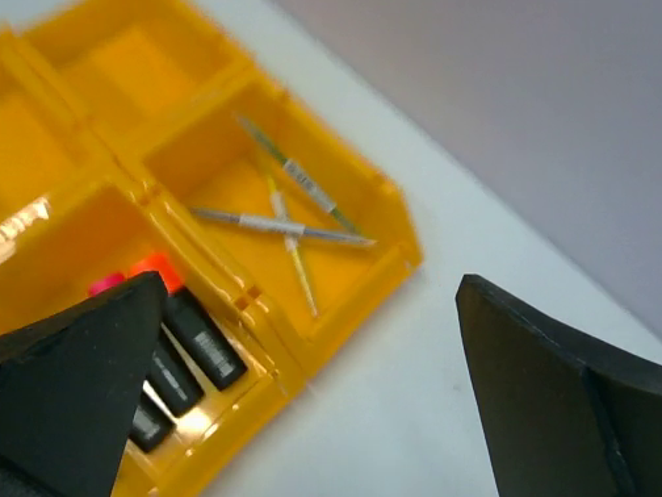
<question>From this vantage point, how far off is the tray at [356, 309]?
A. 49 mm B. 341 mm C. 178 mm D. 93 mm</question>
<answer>B. 341 mm</answer>
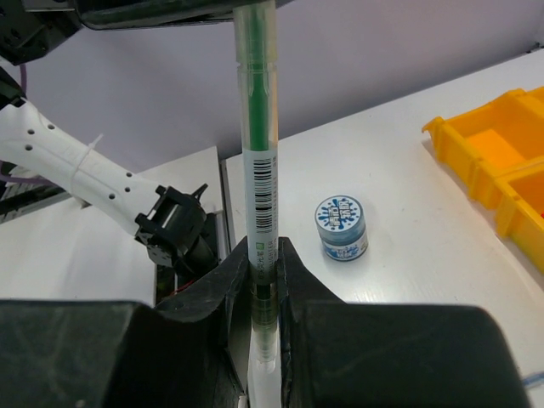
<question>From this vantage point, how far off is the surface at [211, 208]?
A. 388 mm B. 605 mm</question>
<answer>B. 605 mm</answer>
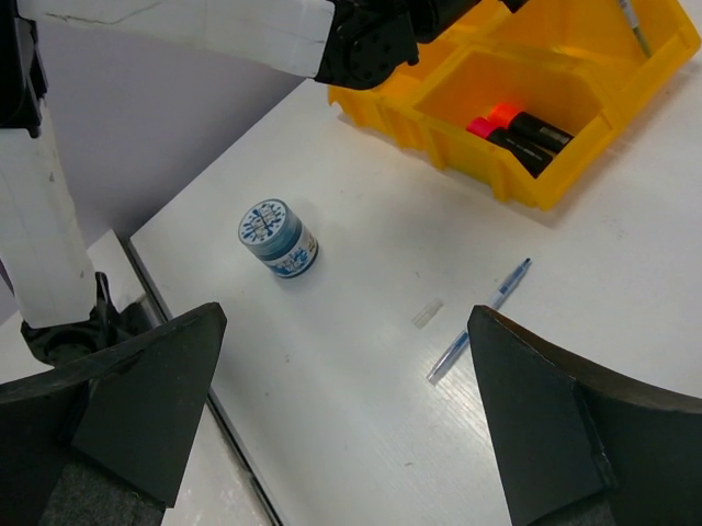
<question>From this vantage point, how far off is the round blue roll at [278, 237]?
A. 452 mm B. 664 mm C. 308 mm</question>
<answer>A. 452 mm</answer>
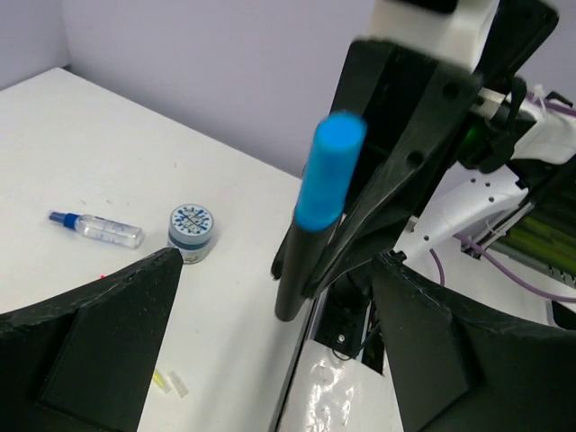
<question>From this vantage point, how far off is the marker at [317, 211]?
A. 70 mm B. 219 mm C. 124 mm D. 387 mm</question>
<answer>C. 124 mm</answer>
